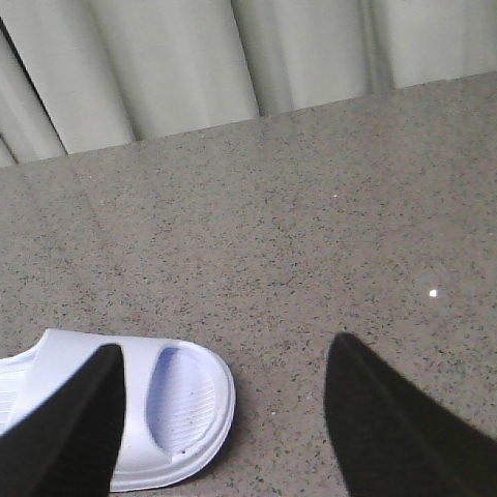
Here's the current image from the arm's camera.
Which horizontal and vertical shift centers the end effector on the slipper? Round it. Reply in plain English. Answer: You point straight at the slipper after moving 0.03 meters left and 0.13 meters down.
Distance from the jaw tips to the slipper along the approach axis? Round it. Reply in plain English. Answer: The fingertips would draw even with the slipper after a forward move of 0.18 meters.
